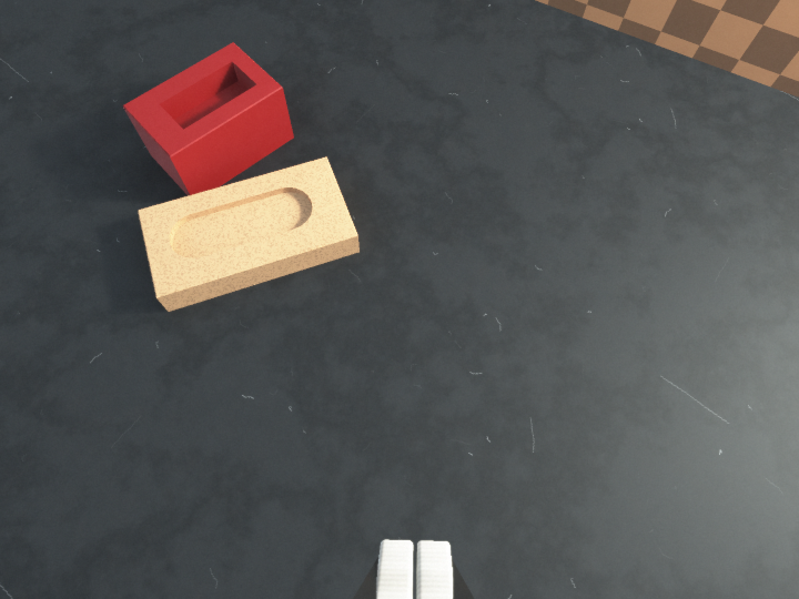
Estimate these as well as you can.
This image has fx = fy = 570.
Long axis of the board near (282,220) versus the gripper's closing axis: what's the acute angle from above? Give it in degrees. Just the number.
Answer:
22
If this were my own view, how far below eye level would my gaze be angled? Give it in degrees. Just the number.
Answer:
65
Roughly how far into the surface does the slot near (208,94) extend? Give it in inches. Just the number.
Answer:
0.5
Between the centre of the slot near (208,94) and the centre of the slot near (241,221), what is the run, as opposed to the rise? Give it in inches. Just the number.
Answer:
2.3
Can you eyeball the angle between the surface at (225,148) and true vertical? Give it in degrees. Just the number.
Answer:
0
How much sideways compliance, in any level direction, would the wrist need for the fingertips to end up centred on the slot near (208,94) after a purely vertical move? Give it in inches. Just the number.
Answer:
8.6
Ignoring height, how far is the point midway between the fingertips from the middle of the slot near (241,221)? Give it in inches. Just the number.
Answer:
6.3
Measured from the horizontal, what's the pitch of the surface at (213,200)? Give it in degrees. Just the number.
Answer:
1
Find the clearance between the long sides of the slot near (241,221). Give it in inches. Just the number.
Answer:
0.9
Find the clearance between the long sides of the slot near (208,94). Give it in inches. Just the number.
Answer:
0.8
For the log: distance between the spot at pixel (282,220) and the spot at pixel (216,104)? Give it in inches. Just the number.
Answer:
2.7
